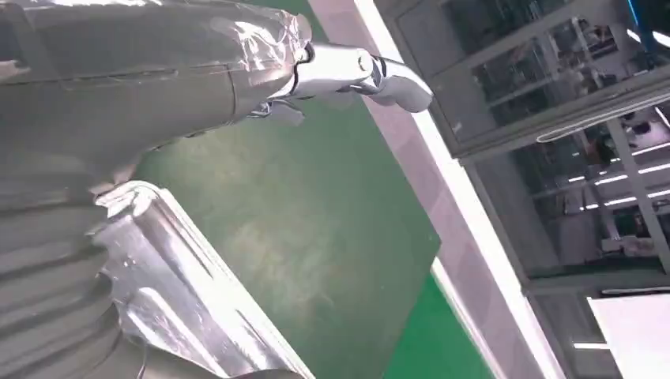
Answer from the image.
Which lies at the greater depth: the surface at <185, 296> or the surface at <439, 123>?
surface at <439, 123>

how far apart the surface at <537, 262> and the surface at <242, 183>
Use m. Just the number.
2.91

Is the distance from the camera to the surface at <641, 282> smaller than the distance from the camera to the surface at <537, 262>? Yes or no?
yes

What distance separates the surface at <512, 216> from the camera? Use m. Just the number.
2.66

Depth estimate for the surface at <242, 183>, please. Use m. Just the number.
0.43

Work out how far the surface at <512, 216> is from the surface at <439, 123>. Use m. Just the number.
0.94

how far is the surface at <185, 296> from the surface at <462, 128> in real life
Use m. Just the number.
2.56

